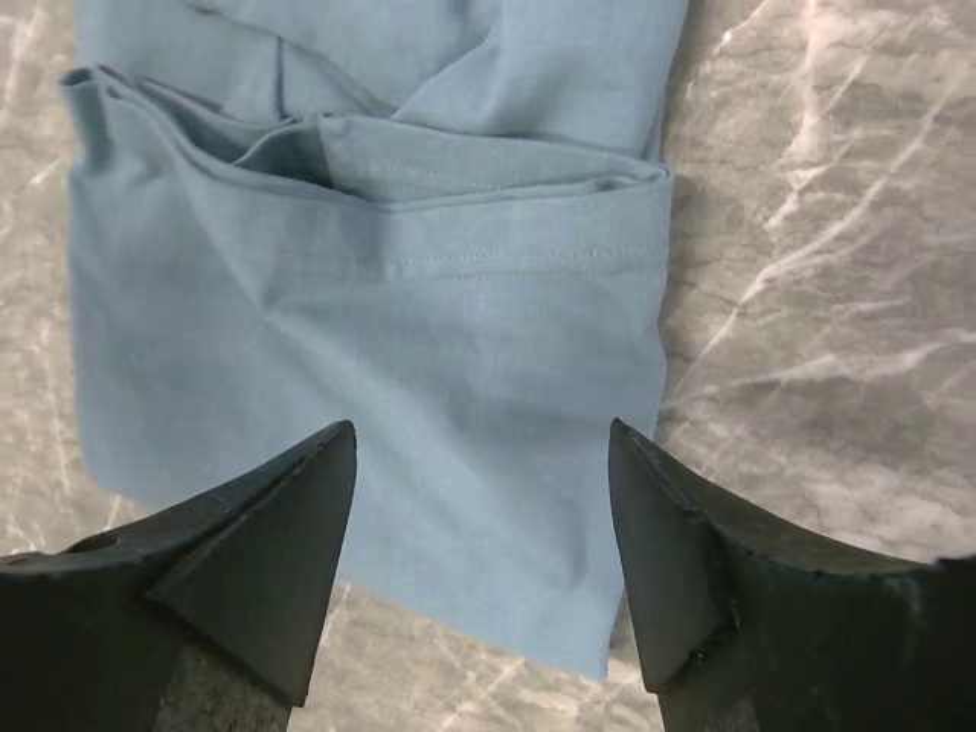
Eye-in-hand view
Input: How far do the fingertips need to slide left or right to match up with the cloth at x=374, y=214?
Output: I'd say 3.7 cm to the left.
Input: The cloth: how far in front of the fingers, along the direction the hand points?
Output: Approx. 8.3 cm.
